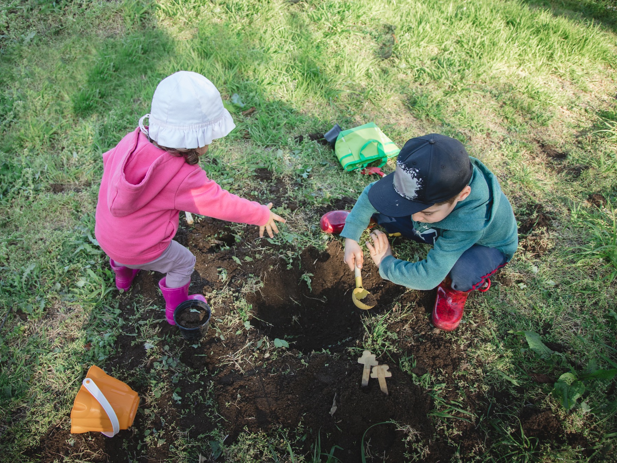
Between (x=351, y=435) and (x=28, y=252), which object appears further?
(x=28, y=252)

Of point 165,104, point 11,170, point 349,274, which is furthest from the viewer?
point 11,170

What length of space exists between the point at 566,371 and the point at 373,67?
3126 mm

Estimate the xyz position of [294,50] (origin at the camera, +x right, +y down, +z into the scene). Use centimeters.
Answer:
(-15, -184, 393)

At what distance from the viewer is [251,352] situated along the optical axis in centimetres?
216

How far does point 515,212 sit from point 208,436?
2.61m

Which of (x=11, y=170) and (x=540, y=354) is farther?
(x=11, y=170)

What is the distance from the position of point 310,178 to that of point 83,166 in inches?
74.9

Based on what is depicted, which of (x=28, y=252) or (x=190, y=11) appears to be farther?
(x=190, y=11)

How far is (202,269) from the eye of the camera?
2506 millimetres

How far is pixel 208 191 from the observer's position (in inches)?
75.1

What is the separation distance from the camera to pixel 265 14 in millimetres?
4164

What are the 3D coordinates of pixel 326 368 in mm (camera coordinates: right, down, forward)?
(93, 738, 2080)

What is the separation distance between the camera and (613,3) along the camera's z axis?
482 cm

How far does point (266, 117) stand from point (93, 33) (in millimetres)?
2240

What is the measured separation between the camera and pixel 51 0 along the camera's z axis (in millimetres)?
4108

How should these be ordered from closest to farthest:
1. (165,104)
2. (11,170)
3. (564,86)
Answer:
(165,104)
(11,170)
(564,86)

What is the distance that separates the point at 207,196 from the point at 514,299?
6.52 ft

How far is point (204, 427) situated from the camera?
75.8 inches

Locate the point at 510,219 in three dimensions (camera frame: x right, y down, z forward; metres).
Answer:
(1.06, -0.06, 2.07)

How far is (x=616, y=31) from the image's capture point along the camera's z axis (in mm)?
4587

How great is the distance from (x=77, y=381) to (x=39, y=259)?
99 cm

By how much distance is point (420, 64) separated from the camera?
4.03 meters
